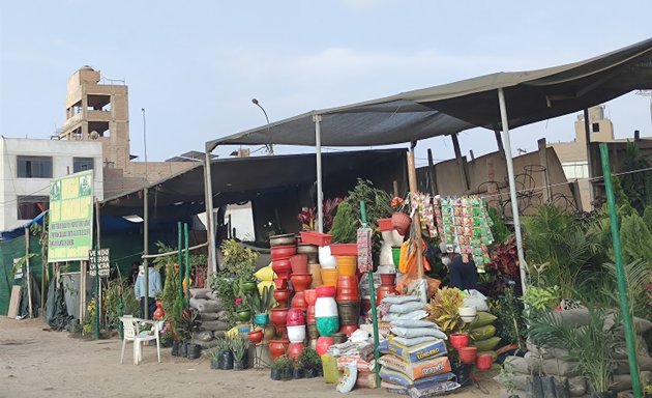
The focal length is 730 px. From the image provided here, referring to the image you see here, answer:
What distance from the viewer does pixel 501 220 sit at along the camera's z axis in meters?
10.6

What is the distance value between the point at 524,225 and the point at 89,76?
166 ft

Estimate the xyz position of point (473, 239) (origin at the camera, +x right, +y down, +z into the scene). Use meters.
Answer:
(1.79, 0.50, 8.91)

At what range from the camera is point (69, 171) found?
1533 inches

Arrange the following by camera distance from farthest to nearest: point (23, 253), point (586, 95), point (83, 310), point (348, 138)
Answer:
point (23, 253), point (83, 310), point (348, 138), point (586, 95)

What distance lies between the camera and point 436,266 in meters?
10.3

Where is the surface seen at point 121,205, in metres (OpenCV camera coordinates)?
(-5.12, 0.17, 18.42)

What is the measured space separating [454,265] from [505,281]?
86 cm

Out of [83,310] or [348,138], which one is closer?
[348,138]

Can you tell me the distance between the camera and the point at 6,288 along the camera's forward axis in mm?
24719

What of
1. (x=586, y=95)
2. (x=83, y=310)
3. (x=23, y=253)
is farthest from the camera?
(x=23, y=253)

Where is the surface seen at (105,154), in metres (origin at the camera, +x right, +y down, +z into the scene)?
(-15.68, -3.12, 52.16)

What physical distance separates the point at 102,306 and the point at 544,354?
1339cm

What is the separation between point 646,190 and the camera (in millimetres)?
11516

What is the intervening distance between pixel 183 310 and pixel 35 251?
12.1 m

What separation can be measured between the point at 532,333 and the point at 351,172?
1019cm

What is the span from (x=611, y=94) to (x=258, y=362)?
6451 millimetres

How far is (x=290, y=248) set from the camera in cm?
1095

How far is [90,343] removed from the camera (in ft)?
53.2

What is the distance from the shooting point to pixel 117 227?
70.5ft

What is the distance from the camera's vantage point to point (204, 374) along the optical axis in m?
10.9

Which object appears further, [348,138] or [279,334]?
[348,138]

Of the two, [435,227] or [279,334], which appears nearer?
[435,227]
